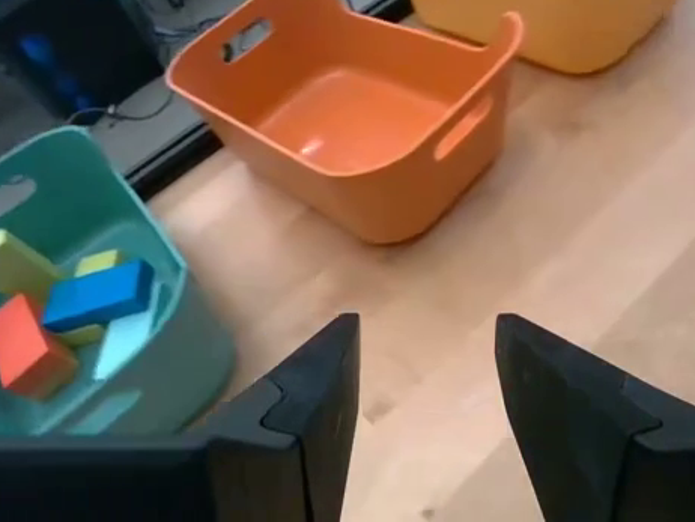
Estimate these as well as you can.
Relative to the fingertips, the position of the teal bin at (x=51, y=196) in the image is higher.
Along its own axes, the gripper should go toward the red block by 200 millimeters to the left and 92 millimeters down.
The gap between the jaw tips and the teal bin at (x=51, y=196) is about 322 millimeters.
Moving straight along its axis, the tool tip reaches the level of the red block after 132 millimeters.
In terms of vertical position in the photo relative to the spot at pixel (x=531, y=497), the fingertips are further up.
